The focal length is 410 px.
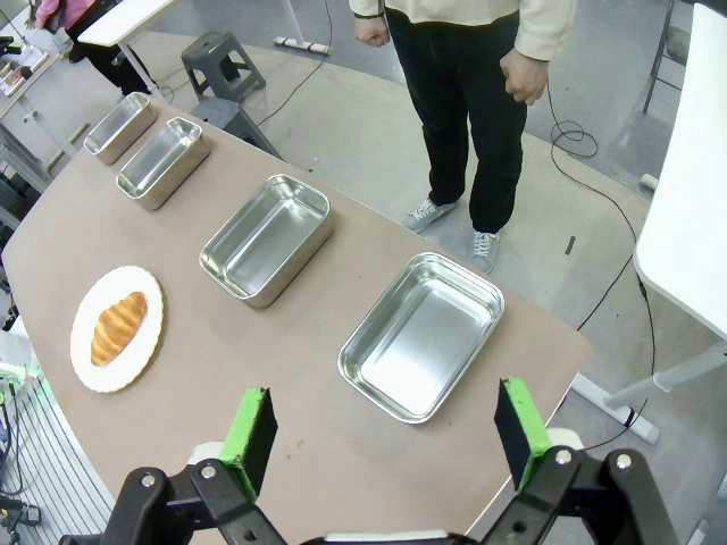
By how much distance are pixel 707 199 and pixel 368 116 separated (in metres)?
1.73

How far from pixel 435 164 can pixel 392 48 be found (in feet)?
4.27

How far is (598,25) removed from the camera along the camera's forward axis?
201.6 cm

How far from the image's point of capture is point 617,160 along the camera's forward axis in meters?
1.57

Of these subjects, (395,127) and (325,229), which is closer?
(325,229)

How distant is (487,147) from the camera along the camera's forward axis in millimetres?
1062

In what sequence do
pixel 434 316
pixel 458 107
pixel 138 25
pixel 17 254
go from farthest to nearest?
1. pixel 138 25
2. pixel 458 107
3. pixel 17 254
4. pixel 434 316

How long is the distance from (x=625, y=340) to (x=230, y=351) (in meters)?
1.34

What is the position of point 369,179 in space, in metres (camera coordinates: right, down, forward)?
(0.024, -0.452, 1.797)

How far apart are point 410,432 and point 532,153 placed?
159.2 centimetres

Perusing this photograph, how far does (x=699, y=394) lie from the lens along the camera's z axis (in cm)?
108.9

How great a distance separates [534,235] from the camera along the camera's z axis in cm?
150.9

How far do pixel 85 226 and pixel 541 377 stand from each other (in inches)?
35.11

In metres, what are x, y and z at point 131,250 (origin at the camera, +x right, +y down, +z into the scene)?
(-0.429, -0.057, 0.671)

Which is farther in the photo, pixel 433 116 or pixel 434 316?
pixel 433 116

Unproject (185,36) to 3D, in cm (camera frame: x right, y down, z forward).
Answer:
(-152.8, -209.0, 283.9)

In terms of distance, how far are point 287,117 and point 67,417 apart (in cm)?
192.1

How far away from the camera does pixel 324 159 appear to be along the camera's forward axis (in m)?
1.91

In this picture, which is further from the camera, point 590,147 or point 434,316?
point 590,147

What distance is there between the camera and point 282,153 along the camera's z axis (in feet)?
6.52

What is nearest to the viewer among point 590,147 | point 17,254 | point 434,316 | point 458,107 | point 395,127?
point 434,316

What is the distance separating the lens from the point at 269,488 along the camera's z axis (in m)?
0.46

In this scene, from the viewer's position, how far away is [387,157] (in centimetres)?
183.5
